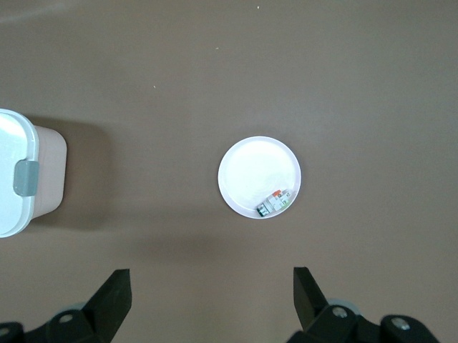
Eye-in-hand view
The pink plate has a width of 18.4 cm.
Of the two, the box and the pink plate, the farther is the pink plate.
